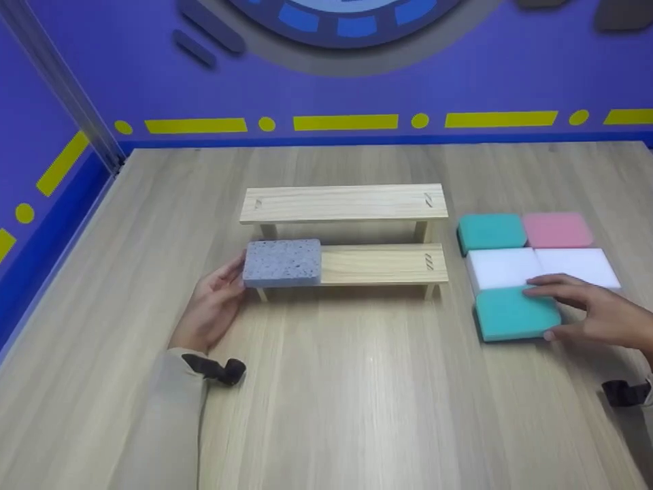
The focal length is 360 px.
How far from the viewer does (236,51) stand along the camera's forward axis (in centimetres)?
65.1

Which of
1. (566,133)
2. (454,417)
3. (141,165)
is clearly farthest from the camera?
(141,165)

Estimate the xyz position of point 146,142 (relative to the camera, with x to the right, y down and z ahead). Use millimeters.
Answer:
(-402, -230, 817)

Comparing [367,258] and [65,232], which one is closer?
[367,258]

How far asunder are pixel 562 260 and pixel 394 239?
10.16 inches

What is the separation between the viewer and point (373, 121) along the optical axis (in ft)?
2.428

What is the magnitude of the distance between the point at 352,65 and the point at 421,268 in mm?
404

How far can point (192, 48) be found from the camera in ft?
2.142

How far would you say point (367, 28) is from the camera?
1.975 feet

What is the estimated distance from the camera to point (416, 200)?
51.4 centimetres

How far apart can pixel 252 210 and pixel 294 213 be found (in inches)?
2.49

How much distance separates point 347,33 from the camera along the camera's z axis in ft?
2.002

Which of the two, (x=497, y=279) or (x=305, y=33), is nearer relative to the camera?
(x=497, y=279)

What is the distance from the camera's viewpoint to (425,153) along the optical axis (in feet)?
2.471

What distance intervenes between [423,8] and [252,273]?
19.91 inches

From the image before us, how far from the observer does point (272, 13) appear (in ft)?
1.952

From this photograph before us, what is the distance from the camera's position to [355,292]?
0.561 metres

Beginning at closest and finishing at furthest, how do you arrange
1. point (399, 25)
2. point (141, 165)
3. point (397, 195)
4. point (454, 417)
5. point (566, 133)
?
point (454, 417) < point (397, 195) < point (399, 25) < point (566, 133) < point (141, 165)

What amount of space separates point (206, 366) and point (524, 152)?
0.713 meters

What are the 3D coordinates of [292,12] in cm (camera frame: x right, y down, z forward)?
(-5.6, -38.6, 59.3)

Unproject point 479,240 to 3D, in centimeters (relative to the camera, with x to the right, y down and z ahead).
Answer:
(24.4, -0.7, 56.7)

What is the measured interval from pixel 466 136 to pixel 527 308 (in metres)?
0.413

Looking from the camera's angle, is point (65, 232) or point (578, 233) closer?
point (578, 233)
